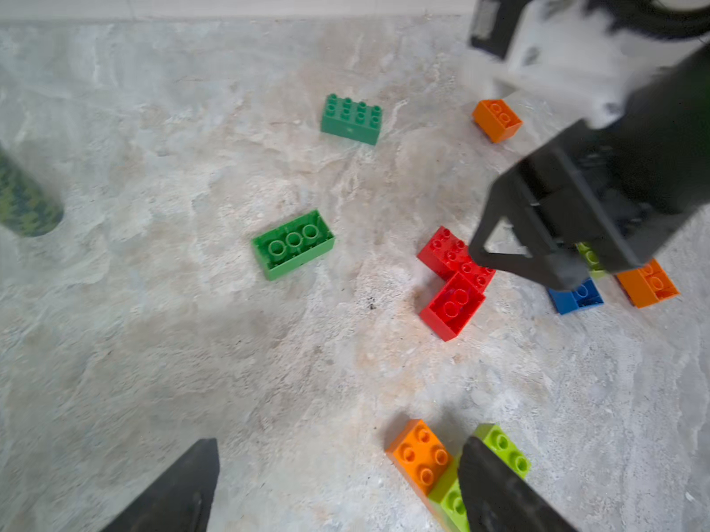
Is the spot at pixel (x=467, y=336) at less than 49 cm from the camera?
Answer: Yes.
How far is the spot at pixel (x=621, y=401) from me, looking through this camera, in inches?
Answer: About 10.4 in.
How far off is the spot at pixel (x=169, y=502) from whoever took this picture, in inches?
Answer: About 2.5 in.
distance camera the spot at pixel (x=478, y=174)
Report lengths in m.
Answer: About 0.349 m.
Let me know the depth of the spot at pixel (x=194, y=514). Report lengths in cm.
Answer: About 7.4 cm.
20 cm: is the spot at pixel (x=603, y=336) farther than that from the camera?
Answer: Yes.
